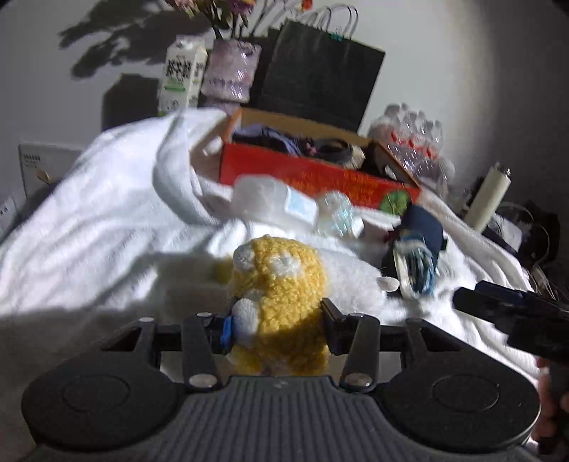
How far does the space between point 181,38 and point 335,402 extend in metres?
0.647

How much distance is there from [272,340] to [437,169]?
809 millimetres

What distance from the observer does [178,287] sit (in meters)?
0.198

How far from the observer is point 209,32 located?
531 millimetres

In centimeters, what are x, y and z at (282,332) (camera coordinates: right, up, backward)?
(0.0, -4.4, -11.8)

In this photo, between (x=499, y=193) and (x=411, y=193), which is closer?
(x=411, y=193)

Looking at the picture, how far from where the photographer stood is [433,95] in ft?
2.020

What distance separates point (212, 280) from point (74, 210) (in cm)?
19.3

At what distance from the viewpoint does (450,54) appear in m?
0.529

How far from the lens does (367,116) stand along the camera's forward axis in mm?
675

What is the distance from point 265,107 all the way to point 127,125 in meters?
0.315

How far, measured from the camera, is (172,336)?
87mm

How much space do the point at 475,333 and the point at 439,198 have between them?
33.1 centimetres

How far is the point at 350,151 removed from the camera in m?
0.497

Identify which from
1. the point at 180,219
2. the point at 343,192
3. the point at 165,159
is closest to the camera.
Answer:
the point at 180,219

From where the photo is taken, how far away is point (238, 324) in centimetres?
11.8

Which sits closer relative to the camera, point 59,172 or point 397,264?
point 397,264

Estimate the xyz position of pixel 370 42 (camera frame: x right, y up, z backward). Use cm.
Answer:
(23.5, 52.7, -54.4)

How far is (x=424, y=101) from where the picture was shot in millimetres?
632

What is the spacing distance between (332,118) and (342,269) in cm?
51.9

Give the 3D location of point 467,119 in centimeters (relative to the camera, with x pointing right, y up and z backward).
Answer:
(59.8, 38.2, -64.6)

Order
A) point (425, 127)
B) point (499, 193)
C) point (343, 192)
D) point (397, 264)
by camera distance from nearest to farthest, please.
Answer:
point (397, 264), point (343, 192), point (499, 193), point (425, 127)

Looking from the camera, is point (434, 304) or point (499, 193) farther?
point (499, 193)
